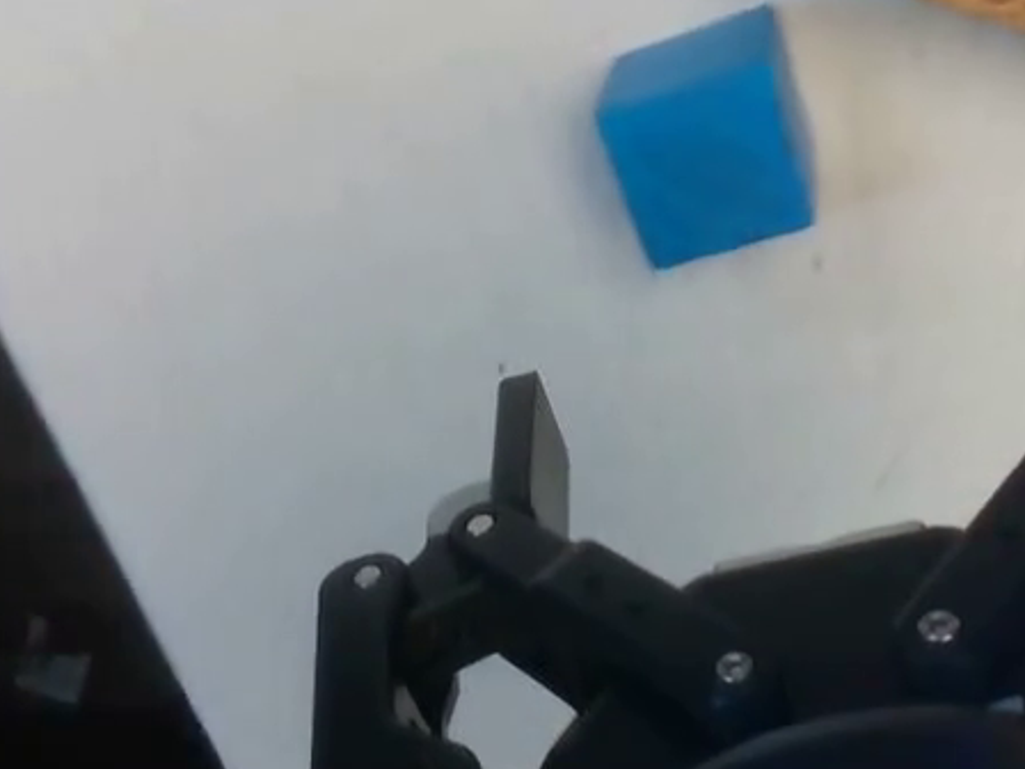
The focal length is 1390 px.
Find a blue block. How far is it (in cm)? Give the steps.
Position in the image: (705, 138)
Edges: (676, 37), (739, 245)
Size in the image = √((739 - 676)² + (245 - 37)²) = 217 px
Real size ≈ 6.3 cm
Distance = focal length · real size / size in the image = 1390 · 6.3 / 217 = 40.4 cm
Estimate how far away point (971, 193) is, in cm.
42.1
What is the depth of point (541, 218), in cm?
44.4
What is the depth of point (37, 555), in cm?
167.6
